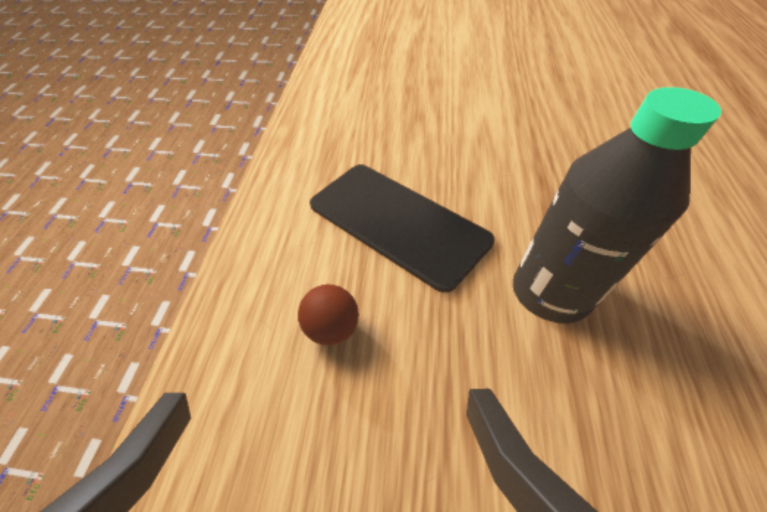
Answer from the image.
Input: Say how far the tool tip is from the spot at pixel column 736, row 496.
Output: Roughly 248 mm.
Input: Looking at the image, how far left or right of the fingertips is the ball?
Output: 7 mm left.
Input: Teleop check — nudging the hand 440 mm forward, would it still be short of the phone? Answer yes or no.
Output: No.
Input: up or down, end-effector frame, gripper line to the spot at pixel column 533, row 247, how far
Output: 23 mm up.
Input: Does the hand's line of travel pass the spot at pixel column 305, row 332 at a distance of 20 mm or less? Answer yes or no.
Output: No.
Input: Say how far the tool tip is from the bottle.
Output: Roughly 175 mm.
Input: Side of the phone with respect to the end effector: left or right?
Output: Right.
Input: In the direction the gripper is pointing, how far off is the ball?
Output: Roughly 106 mm.
